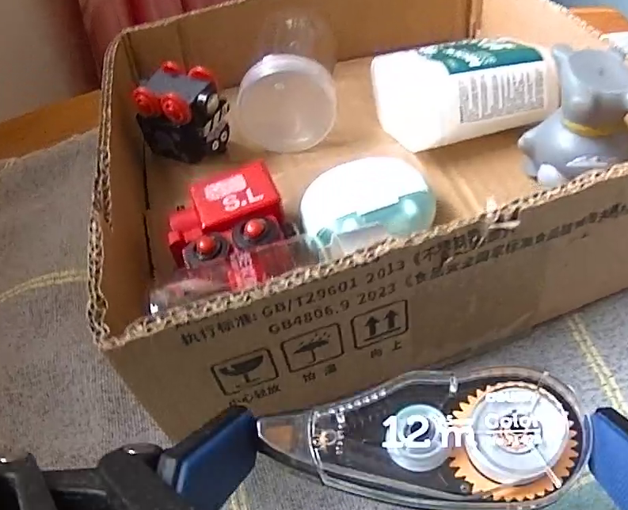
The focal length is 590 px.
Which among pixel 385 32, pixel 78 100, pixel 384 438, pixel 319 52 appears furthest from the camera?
pixel 78 100

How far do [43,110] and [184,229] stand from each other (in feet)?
0.911

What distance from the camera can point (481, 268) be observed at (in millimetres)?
195

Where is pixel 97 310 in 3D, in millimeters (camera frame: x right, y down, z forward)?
(-69, 17, 177)

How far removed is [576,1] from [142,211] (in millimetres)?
1122

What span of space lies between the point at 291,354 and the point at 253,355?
14 millimetres

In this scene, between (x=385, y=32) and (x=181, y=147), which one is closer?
(x=181, y=147)

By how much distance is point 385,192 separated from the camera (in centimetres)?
25.4

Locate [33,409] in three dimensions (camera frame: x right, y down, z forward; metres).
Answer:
(-0.131, 0.068, 0.244)

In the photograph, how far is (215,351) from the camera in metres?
0.181

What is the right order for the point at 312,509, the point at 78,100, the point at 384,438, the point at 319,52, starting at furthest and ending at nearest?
the point at 78,100, the point at 319,52, the point at 312,509, the point at 384,438

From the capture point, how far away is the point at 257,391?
205 millimetres

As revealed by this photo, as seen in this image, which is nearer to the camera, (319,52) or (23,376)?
(23,376)

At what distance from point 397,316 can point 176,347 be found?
0.075 meters

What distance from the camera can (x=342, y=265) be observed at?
17.5 centimetres

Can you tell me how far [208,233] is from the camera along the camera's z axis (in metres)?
0.245

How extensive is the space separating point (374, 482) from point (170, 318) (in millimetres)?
76

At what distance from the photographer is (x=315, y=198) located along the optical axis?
26.1 cm

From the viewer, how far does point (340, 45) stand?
0.390 meters

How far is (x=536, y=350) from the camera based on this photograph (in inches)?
9.26

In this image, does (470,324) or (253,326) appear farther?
(470,324)

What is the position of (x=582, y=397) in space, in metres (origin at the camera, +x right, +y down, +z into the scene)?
(0.107, 0.058, 0.216)

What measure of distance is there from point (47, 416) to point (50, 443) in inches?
0.52
